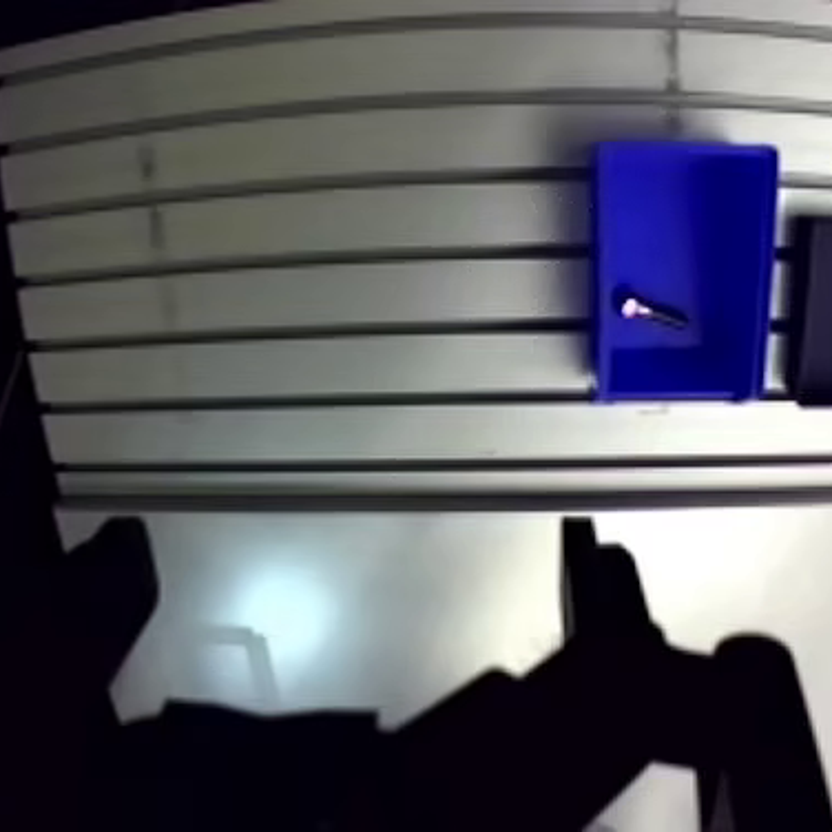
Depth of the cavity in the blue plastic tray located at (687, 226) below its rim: 7.4 centimeters
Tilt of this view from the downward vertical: 21°
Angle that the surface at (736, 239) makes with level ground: 80°
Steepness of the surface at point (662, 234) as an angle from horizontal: 2°
